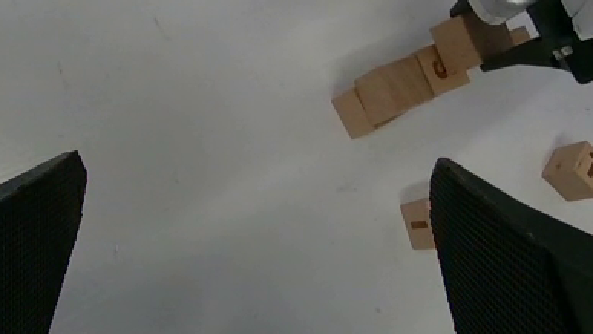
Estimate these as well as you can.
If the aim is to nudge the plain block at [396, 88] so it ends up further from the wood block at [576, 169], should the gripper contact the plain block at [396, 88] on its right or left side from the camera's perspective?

right

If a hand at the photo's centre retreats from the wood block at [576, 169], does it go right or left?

left

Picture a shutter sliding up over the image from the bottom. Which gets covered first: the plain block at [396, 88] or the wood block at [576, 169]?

the wood block

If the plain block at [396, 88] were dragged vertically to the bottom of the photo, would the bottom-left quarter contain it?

no

